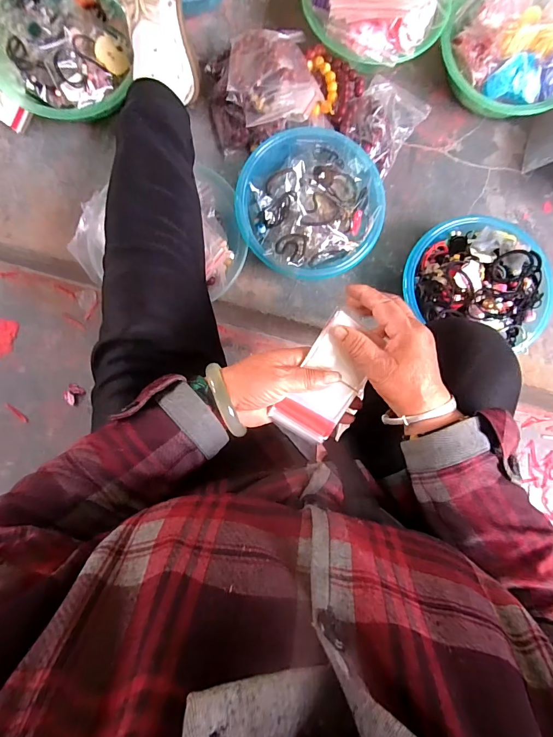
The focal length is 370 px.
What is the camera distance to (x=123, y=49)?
1.927ft

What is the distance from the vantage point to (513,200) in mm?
659

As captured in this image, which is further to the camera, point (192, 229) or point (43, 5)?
point (43, 5)

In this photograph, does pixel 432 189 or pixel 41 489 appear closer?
pixel 41 489

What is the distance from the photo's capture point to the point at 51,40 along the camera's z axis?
1.853 feet

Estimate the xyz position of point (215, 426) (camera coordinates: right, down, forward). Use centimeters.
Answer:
(-5.5, 5.3, 33.3)

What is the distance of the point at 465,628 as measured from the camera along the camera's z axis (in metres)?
0.185

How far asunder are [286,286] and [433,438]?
1.295 ft

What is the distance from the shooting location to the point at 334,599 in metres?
0.189

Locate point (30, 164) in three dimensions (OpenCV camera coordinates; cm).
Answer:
(-42.1, -34.9, 63.1)

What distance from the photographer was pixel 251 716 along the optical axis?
0.125m

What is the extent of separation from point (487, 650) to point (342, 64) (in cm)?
78.4

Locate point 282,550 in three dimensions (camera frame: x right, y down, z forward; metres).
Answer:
(0.003, 0.106, 0.215)

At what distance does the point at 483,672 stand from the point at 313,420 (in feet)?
0.746

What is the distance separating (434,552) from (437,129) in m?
0.720

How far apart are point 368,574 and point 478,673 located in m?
0.059

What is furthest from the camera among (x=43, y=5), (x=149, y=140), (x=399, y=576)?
(x=43, y=5)

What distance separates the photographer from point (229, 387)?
332 millimetres

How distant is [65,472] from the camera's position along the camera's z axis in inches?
11.63

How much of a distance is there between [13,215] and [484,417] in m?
0.754

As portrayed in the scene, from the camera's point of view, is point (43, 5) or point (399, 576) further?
point (43, 5)

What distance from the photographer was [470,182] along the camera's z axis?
2.154 feet

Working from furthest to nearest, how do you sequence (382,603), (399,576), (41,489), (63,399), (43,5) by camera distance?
(63,399) → (43,5) → (41,489) → (399,576) → (382,603)
